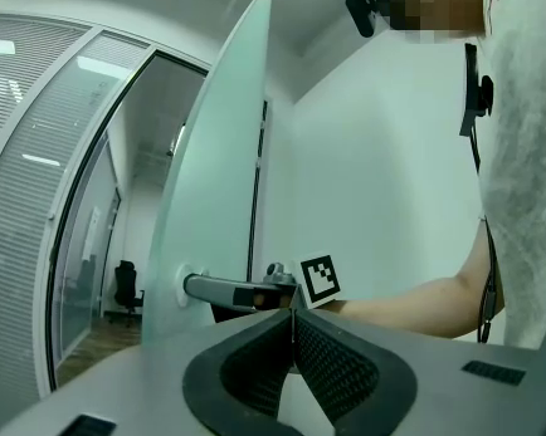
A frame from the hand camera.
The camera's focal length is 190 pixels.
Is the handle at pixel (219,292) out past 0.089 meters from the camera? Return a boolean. true
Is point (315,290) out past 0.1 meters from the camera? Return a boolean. true
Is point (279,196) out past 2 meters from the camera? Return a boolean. false
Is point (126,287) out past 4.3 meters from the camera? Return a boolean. false
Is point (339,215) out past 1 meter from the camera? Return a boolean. false
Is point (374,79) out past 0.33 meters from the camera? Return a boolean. true
